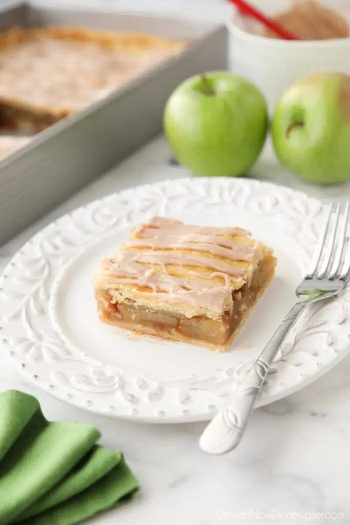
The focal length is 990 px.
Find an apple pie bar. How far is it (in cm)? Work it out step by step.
Position in the image: (184, 281)
Edge pixels: (96, 289), (274, 272)
Apparent size = sqrt((274 - 96)^2 + (289 - 272)^2) = 179 px
True size: about 10.0 cm
Distance from the camera = focal length * true size / apparent size = 990 * 10.0 / 179 = 55.3 cm
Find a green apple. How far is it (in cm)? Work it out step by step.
Position in the image: (216, 124)
Edge pixels: (193, 76), (241, 173)
Apparent size = sqrt((241 - 193)^2 + (173 - 76)^2) = 108 px
True size: about 7.5 cm
Distance from the camera = focal length * true size / apparent size = 990 * 7.5 / 108 = 68.8 cm
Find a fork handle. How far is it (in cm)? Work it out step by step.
Position in the image: (245, 394)
Edge pixels: (210, 453), (300, 303)
Apparent size = sqrt((300 - 210)^2 + (453 - 303)^2) = 175 px
True size: about 8.4 cm
Distance from the camera = focal length * true size / apparent size = 990 * 8.4 / 175 = 47.5 cm
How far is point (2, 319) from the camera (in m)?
0.551
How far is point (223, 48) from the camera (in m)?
0.880
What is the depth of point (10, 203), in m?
0.660
